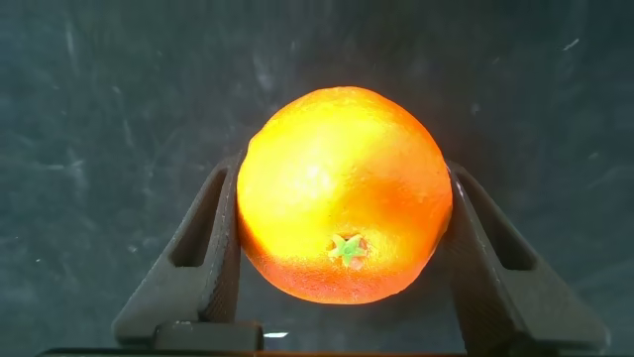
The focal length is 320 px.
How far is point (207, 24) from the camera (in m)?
0.156
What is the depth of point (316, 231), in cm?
9.0
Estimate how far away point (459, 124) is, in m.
0.178
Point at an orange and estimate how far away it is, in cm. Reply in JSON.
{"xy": [344, 186], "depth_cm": 8.8}
